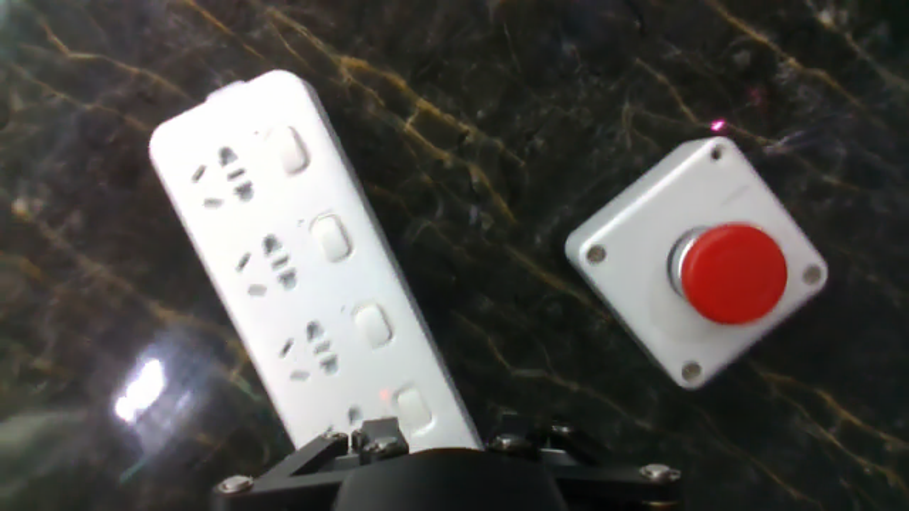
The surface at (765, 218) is 6.8 centimeters above the table.
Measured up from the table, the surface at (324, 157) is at 2.9 centimeters.
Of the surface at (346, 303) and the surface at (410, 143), the surface at (410, 143) is lower.
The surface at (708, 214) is 6.8 centimeters above the table.
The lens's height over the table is 30.8 centimeters.
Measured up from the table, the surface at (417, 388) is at 2.9 centimeters.
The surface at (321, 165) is 2.9 centimeters above the table.
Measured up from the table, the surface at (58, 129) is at 0.0 centimeters.
